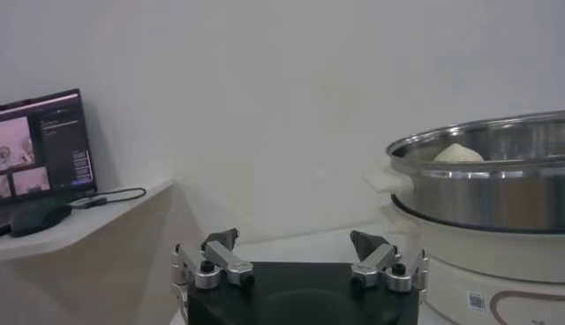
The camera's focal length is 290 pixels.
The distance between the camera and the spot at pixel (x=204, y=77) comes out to 67.3 centimeters.
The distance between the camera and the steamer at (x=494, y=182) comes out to 28.0 centimeters.
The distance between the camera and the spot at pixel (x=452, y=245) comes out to 33.0 centimeters.
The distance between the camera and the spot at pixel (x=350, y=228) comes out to 70.5 centimeters.
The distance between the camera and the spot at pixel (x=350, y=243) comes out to 64.1 centimeters.
